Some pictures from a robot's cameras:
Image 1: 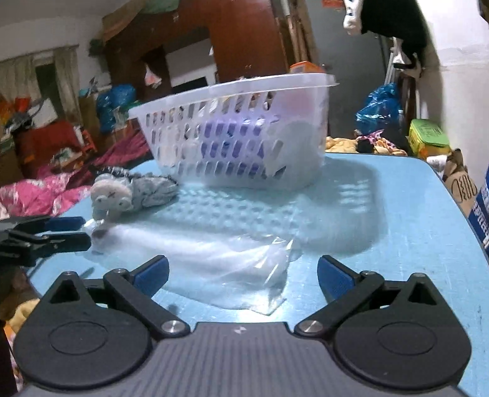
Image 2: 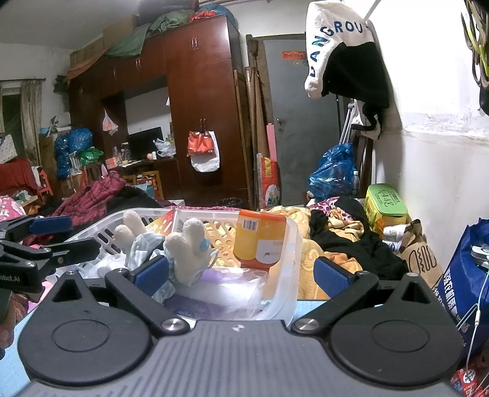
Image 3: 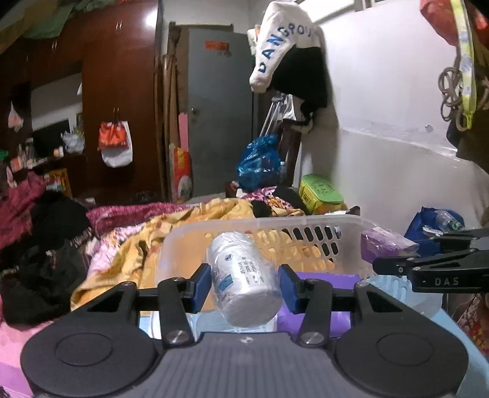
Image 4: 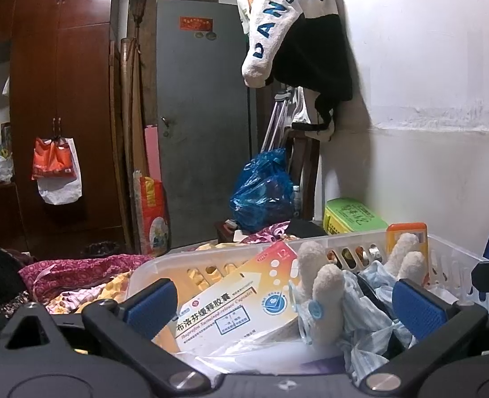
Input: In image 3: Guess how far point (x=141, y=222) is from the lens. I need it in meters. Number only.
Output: 1.032
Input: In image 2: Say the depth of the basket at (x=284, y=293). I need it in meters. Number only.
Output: 0.147
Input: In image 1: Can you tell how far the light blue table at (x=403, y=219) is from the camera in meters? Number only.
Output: 0.184
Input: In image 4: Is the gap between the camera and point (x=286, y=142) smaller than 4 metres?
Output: Yes
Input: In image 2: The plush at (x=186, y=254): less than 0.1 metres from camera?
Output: No
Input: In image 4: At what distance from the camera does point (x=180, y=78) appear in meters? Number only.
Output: 2.349
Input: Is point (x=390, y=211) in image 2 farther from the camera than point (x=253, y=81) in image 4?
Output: No
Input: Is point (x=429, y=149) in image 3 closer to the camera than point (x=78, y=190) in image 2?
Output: Yes
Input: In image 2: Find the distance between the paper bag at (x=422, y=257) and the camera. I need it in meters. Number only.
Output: 0.647
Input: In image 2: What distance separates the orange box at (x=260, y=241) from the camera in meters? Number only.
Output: 0.223
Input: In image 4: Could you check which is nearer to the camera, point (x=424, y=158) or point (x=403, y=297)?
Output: point (x=403, y=297)
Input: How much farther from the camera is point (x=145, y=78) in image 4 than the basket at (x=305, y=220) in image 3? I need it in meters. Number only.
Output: 2.099
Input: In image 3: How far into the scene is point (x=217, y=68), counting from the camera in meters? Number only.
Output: 2.022
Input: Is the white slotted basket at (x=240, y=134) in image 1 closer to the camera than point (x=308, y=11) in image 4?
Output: Yes
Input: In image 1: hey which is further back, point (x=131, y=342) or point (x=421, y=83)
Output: point (x=421, y=83)
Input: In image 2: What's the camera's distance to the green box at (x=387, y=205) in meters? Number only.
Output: 0.870
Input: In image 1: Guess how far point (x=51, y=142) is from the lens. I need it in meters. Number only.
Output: 2.087
